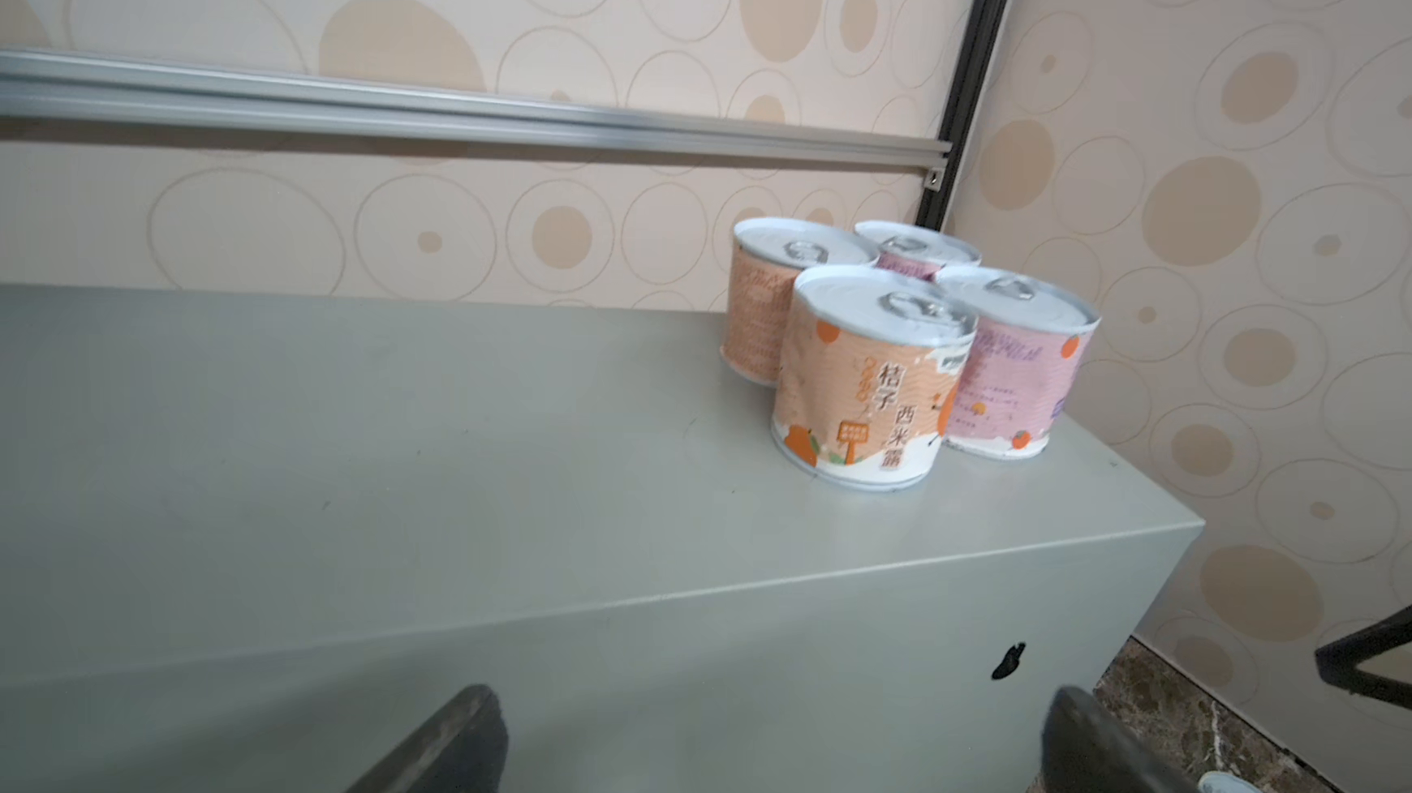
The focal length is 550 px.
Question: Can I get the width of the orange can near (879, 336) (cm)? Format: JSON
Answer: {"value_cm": 6.7}

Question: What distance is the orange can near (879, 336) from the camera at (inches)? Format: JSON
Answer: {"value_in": 7.4}

